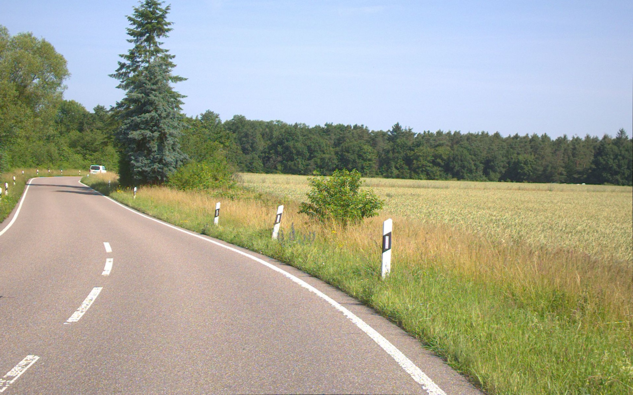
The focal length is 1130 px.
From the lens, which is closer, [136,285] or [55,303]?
[55,303]

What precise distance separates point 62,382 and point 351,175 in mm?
21008

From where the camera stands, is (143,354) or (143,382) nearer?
(143,382)

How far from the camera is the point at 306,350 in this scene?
996cm

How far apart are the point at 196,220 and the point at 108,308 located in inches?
1028

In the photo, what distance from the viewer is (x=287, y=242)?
2339cm

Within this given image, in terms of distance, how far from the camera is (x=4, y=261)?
21028 millimetres

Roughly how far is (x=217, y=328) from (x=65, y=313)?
2387 millimetres

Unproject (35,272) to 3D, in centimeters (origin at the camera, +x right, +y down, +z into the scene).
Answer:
(-459, 129, 1855)

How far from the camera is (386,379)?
865 cm

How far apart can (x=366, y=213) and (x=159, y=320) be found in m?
16.8

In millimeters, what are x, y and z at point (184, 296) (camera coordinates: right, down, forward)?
(-1695, 1337, 14693)

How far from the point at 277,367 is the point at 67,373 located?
5.51 ft

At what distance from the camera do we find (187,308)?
1323 cm

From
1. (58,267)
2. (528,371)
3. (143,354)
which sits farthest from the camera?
(58,267)

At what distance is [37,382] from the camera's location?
8.70m

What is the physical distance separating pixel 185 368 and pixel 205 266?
34.7 feet

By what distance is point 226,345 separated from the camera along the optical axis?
10481 millimetres

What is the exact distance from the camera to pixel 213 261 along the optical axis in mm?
20698

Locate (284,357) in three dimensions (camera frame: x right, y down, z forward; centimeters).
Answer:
(-26, 140, 973)

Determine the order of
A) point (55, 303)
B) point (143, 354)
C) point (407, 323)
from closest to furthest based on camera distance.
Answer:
point (143, 354)
point (407, 323)
point (55, 303)

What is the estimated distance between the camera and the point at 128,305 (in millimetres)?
13625

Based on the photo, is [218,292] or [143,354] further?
[218,292]
